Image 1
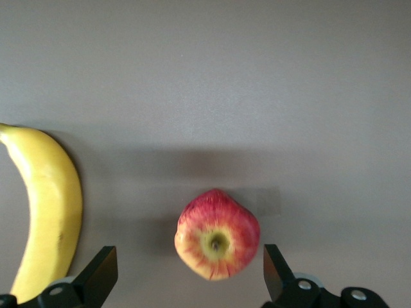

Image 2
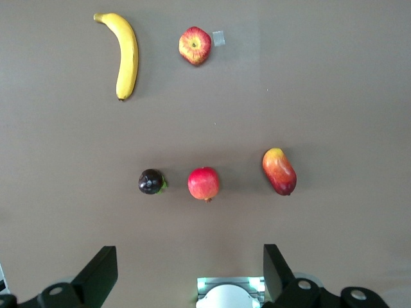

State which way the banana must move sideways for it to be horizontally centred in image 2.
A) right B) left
A) right
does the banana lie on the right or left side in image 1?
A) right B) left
B) left
